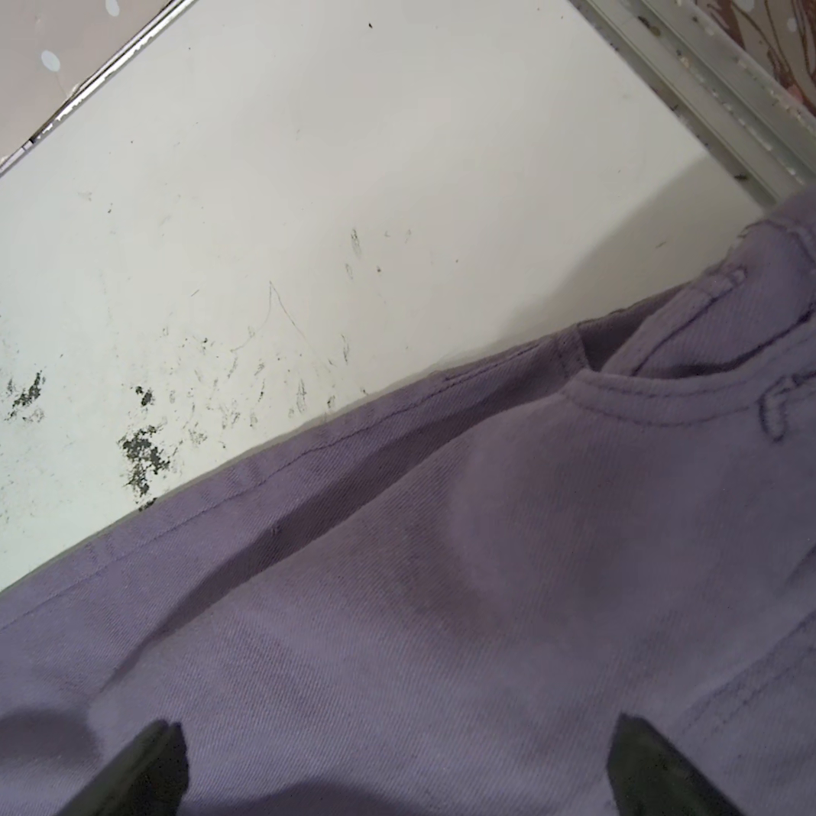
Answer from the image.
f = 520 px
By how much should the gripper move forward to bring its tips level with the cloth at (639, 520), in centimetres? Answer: 6.4 cm
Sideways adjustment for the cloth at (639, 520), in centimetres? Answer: right: 6.9 cm
